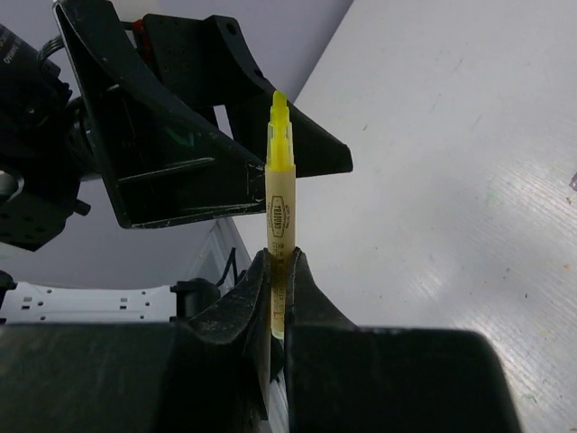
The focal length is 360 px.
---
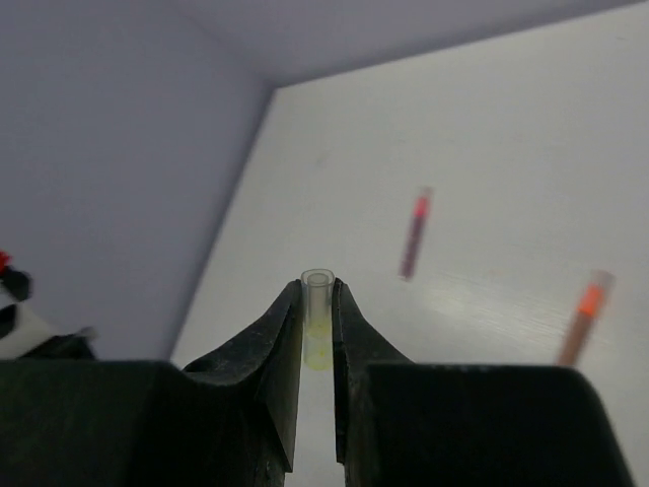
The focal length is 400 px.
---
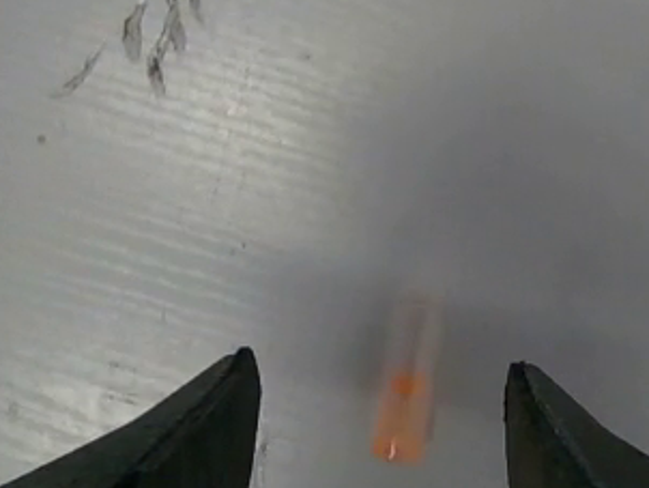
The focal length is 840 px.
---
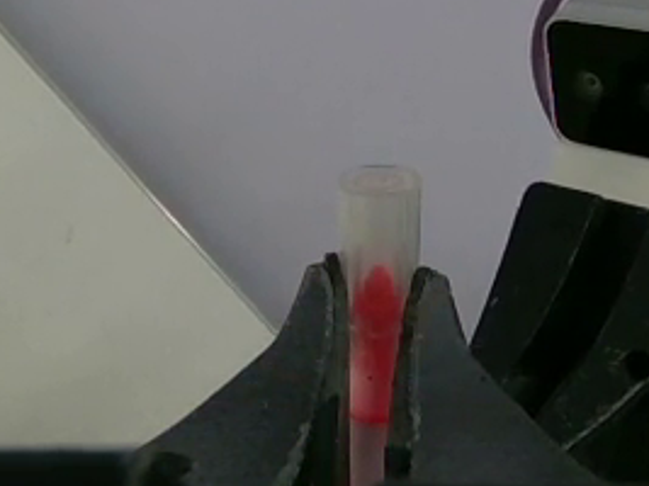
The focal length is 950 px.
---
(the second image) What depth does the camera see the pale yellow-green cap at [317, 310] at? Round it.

It's 0.15 m away.

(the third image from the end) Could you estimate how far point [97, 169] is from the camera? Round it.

About 0.70 m from the camera.

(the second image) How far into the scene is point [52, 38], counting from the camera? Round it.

The camera is 0.64 m from point [52, 38].

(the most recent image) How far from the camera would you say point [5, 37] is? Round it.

Around 0.83 m.

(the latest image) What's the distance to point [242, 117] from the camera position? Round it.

Estimated at 0.86 m.

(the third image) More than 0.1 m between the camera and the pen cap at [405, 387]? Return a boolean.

true

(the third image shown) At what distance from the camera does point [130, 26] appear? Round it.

About 0.20 m from the camera.

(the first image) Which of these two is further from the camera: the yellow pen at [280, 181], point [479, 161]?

Point [479, 161] is the farther one.

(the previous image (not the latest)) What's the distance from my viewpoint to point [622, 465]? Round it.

Close to 0.09 m.

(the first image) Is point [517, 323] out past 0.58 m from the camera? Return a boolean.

false

